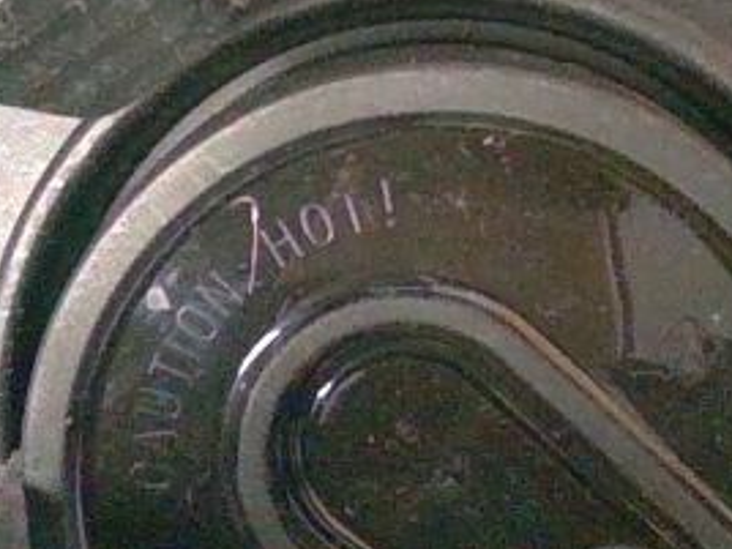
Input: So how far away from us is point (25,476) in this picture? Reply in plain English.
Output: As far as I can tell, point (25,476) is 9.3 centimeters from the camera.
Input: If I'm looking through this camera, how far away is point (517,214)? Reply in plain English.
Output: Point (517,214) appears at a camera distance of 8.7 centimeters.
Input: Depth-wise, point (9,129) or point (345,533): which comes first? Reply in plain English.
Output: Of point (9,129) and point (345,533), nearest the camera position is point (345,533).
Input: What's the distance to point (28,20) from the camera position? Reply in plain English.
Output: The distance between the camera and point (28,20) comes out to 7.1 centimeters.
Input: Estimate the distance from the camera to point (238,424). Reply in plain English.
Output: Relative to the camera, point (238,424) sits at a depth of 9.2 centimeters.
